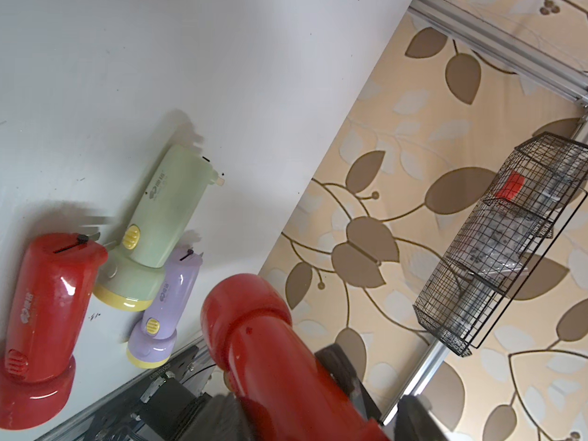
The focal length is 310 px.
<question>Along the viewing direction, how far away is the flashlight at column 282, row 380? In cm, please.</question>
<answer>~12.0 cm</answer>
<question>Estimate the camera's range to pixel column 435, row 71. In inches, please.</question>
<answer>~26.1 in</answer>
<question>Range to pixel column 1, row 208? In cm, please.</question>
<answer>~17.2 cm</answer>
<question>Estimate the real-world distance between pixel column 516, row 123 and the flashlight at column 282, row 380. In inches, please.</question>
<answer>~28.4 in</answer>
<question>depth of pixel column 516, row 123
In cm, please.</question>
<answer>~61.8 cm</answer>
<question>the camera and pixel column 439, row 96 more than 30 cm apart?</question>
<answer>yes</answer>
